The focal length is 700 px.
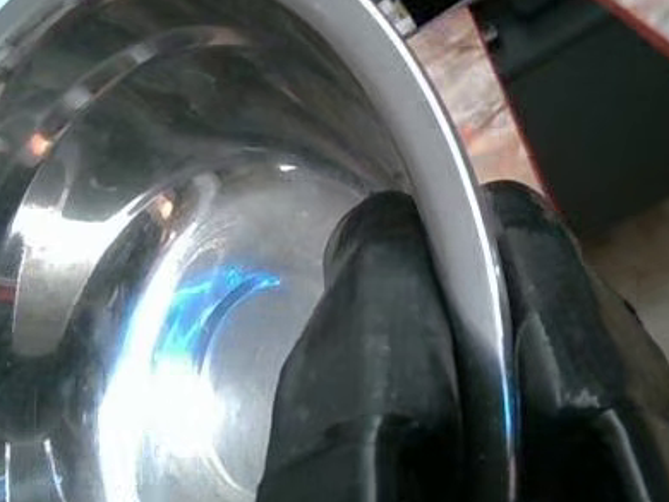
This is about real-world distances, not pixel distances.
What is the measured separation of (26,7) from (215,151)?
40mm

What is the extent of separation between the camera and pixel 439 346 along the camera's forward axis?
0.060 m

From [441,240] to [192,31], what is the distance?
7.0 centimetres

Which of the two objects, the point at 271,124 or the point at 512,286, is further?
the point at 271,124

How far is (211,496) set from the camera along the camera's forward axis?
138mm

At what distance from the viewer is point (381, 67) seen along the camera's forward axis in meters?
0.073

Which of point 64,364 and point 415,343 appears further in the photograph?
point 64,364

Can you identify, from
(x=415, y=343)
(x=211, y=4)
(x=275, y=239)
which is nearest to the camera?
(x=415, y=343)

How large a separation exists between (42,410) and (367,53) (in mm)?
114

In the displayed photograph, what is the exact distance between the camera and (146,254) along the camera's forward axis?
0.149 metres

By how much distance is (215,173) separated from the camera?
140 mm

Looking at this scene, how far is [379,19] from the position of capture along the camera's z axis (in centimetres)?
7.5

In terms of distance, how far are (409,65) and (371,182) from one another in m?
0.046

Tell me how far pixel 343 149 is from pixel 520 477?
6.9 centimetres

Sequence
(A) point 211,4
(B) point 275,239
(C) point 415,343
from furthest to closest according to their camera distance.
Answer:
(B) point 275,239 > (A) point 211,4 > (C) point 415,343

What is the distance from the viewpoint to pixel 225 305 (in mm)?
143

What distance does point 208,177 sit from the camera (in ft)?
0.462

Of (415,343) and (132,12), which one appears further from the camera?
(132,12)

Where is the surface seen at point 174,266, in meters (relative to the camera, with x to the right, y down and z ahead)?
(-0.033, 0.003, 0.147)

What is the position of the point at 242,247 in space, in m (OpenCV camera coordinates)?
(-0.018, -0.001, 0.140)

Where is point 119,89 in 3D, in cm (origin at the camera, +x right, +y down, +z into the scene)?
(-4.1, -3.1, 13.5)

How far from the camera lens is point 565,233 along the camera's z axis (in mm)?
70
